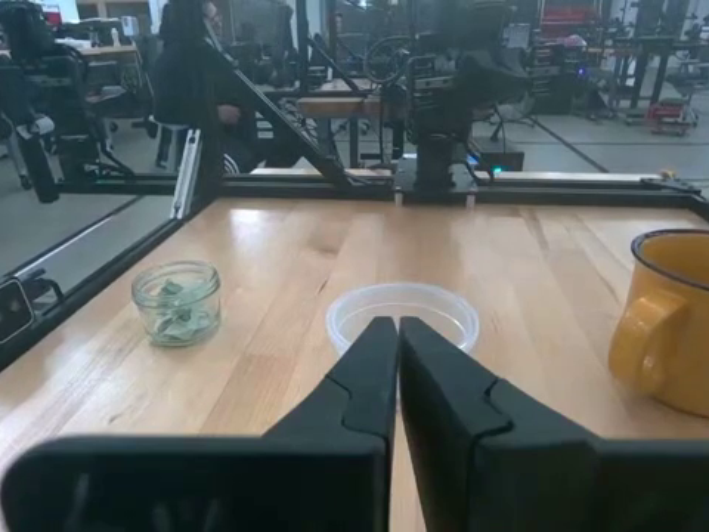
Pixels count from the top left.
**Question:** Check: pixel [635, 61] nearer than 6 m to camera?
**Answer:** Yep

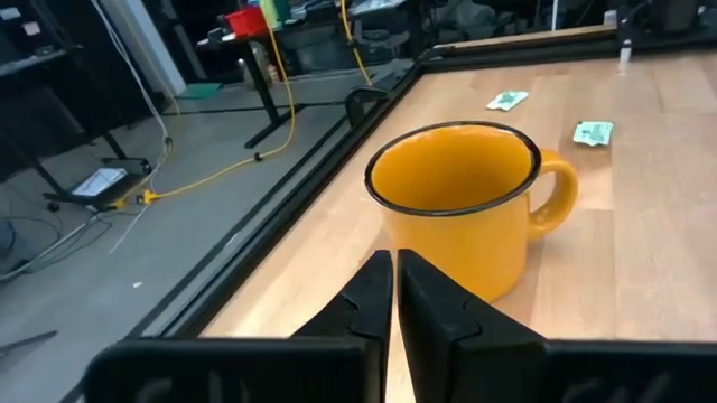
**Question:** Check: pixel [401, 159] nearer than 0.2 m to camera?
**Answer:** Nope

